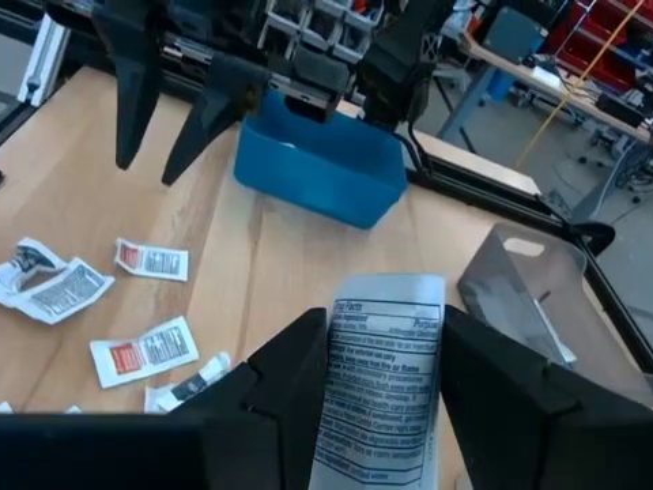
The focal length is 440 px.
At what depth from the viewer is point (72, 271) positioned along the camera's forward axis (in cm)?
31.1

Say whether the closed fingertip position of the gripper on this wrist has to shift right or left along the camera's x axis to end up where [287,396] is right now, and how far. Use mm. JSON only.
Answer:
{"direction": "left", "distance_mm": 19}

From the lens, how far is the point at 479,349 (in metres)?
0.079

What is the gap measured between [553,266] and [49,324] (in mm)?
498

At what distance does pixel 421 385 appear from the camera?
91mm

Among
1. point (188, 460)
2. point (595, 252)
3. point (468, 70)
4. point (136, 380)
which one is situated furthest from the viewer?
point (468, 70)

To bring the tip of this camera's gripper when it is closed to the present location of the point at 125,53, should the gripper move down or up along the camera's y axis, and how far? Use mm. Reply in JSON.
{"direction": "up", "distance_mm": 122}

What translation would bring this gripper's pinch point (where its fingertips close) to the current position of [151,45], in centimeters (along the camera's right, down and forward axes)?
(-11.1, -13.0, 14.0)

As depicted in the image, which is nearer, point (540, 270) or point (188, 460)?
point (188, 460)

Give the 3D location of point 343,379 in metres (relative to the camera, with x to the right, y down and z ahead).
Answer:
(0.004, 0.029, 0.095)

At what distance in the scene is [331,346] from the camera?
0.098 metres

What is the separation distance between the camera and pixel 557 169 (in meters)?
3.236

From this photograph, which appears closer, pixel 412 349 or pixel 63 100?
pixel 412 349

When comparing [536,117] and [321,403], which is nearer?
[321,403]

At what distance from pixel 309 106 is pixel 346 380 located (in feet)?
0.812

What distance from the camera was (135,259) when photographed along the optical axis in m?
0.349

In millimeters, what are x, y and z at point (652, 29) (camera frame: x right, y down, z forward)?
(2914, -1928, 3847)

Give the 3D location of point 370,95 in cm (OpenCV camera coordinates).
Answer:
(5.7, -19.2, 56.9)

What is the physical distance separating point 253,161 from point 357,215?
125 millimetres

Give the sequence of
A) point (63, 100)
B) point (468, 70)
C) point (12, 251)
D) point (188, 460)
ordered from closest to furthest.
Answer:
point (188, 460)
point (12, 251)
point (63, 100)
point (468, 70)

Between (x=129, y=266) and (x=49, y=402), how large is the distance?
0.113 meters

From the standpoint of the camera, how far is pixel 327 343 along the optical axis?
3.90 inches

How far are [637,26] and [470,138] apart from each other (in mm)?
2338

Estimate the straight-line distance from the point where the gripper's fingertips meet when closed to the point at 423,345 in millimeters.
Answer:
19

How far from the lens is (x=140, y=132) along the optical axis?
256mm

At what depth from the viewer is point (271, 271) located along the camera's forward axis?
0.400 m

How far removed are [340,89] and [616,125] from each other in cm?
231.3
